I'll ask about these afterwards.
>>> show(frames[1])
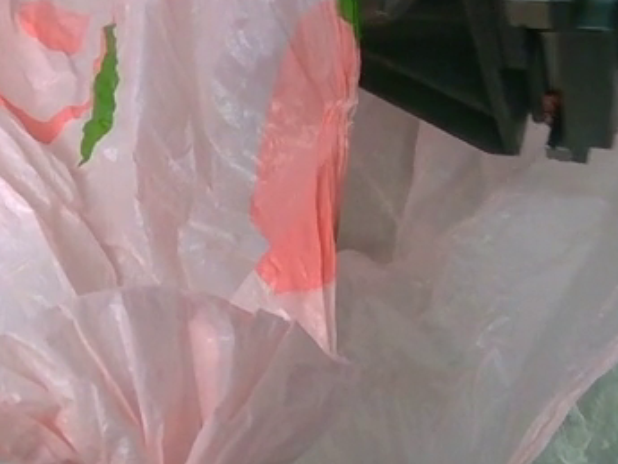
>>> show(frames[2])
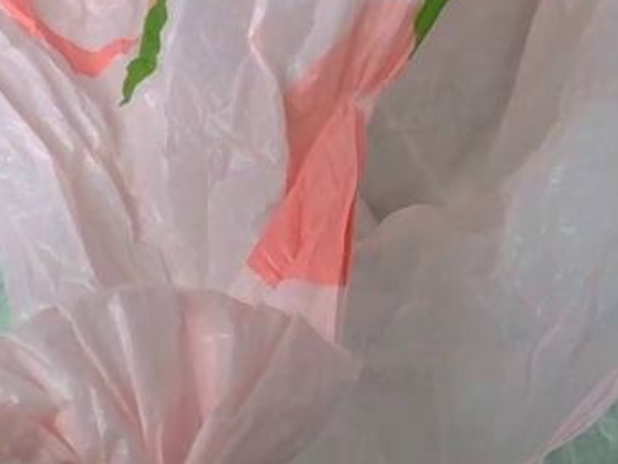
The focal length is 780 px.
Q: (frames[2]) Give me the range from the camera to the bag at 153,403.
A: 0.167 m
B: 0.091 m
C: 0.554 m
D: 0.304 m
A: B
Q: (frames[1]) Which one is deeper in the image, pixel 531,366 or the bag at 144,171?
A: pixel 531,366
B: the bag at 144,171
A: A
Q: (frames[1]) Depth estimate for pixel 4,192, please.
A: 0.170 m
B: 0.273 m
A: A
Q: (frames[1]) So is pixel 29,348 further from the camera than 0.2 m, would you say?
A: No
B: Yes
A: A
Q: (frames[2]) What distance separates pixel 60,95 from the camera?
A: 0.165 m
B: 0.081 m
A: A
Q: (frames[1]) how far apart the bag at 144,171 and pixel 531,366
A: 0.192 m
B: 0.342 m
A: A
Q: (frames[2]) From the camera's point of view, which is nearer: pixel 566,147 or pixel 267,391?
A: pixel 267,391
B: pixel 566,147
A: A
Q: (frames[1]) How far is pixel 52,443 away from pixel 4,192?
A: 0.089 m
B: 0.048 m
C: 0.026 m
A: A
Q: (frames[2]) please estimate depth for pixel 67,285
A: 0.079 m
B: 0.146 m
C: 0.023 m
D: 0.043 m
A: B
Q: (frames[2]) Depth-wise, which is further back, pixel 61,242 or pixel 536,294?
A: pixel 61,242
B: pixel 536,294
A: B
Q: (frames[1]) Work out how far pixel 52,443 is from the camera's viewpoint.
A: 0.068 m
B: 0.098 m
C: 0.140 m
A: B
